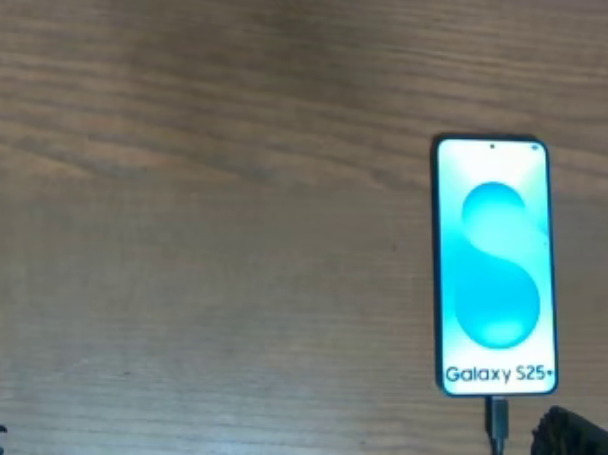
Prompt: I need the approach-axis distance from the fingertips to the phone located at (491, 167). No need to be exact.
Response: 28 cm

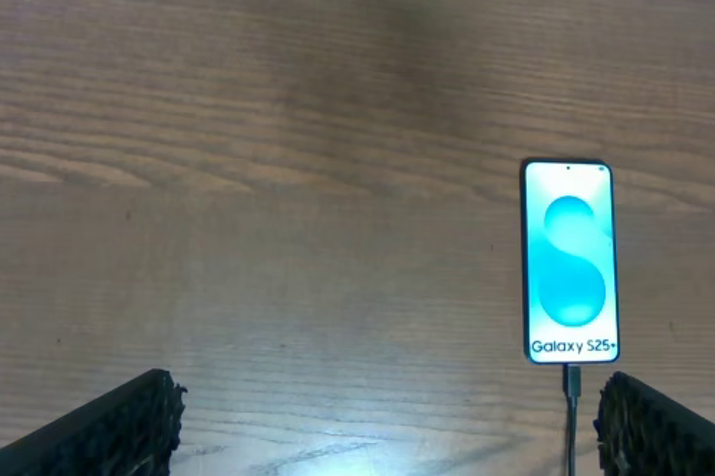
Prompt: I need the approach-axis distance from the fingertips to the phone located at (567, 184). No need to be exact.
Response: 28 cm

